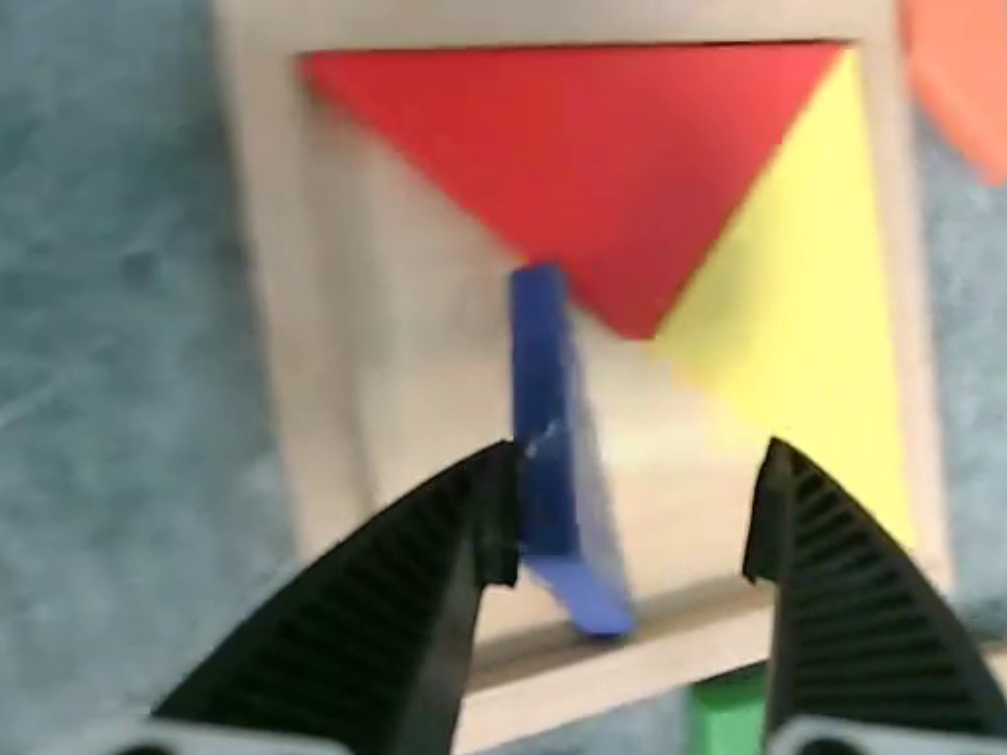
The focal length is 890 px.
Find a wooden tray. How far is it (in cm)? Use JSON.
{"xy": [378, 281], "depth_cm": 14.3}
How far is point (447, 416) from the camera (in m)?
0.148
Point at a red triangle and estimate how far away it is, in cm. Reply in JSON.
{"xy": [607, 159], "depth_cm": 14.9}
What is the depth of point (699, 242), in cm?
15.6
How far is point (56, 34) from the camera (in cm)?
12.8
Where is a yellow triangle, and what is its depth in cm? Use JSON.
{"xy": [778, 327], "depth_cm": 16.3}
